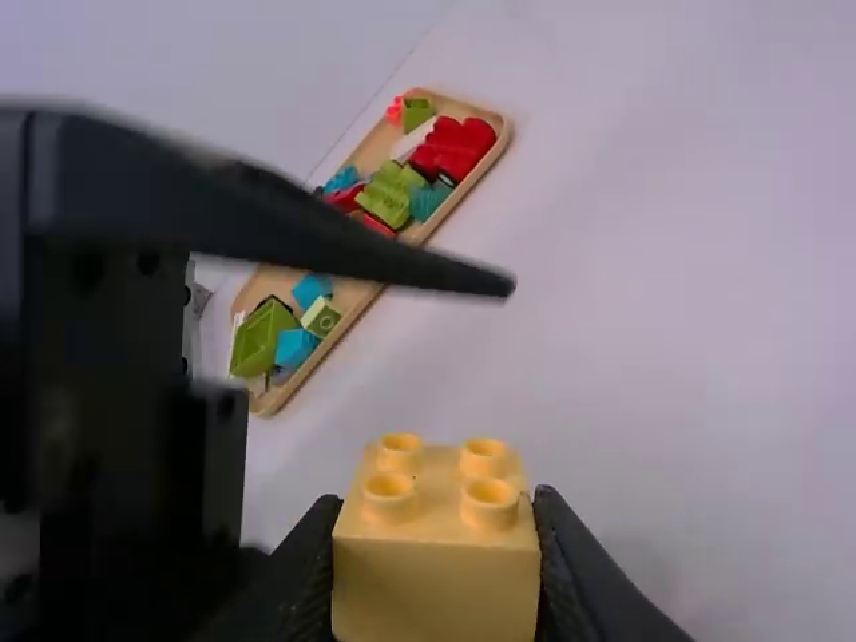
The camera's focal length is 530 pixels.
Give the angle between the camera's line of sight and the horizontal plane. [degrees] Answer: 37
